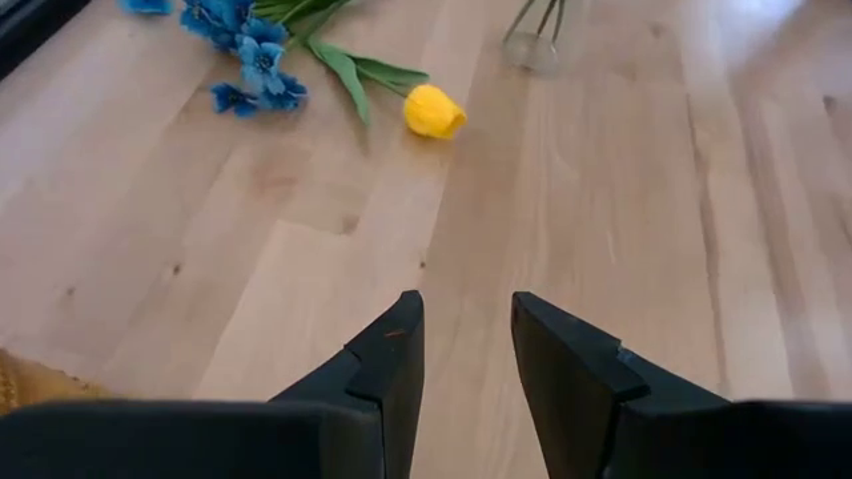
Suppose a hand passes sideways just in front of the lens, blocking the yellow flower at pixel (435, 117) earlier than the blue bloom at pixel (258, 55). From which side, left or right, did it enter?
right
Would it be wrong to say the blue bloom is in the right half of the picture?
yes
